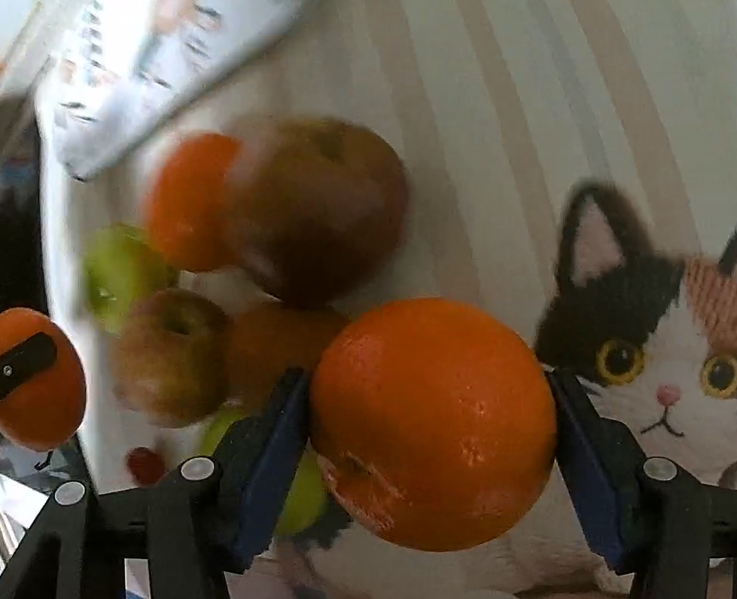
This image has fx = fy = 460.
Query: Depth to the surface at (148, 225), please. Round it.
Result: The surface at (148, 225) sits about 0.19 m away.
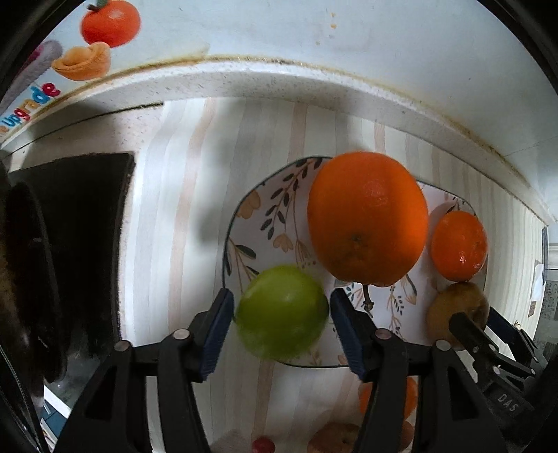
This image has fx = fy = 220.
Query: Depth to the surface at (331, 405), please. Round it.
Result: The surface at (331, 405) sits about 0.17 m away.
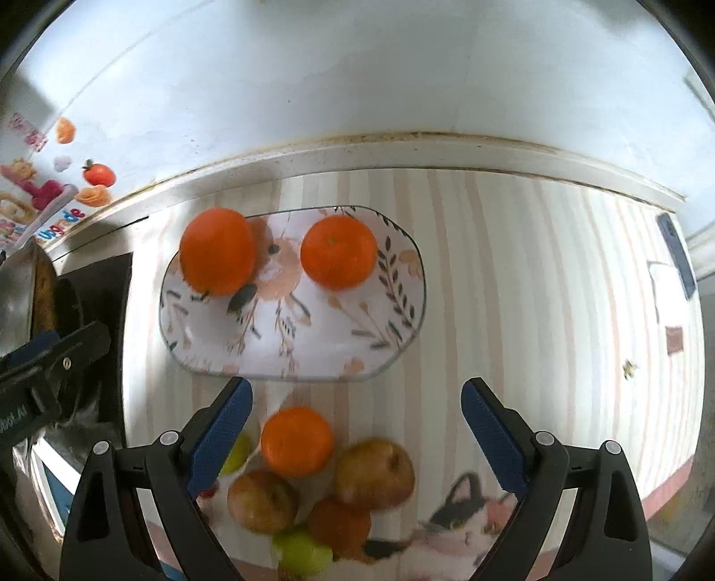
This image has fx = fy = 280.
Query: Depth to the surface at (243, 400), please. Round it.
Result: The surface at (243, 400) sits about 0.10 m away.
